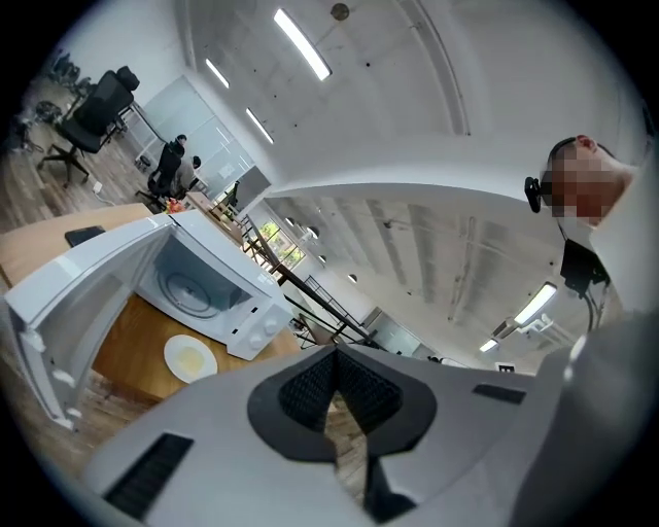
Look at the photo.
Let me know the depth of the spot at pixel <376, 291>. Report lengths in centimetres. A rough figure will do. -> 647 centimetres
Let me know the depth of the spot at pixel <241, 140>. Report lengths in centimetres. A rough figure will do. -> 354 centimetres
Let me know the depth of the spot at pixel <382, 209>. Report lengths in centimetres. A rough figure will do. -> 374 centimetres
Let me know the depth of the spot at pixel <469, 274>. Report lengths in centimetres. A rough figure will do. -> 266 centimetres
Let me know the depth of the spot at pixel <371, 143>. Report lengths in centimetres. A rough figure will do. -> 238 centimetres
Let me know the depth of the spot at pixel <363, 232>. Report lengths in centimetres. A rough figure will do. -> 498 centimetres
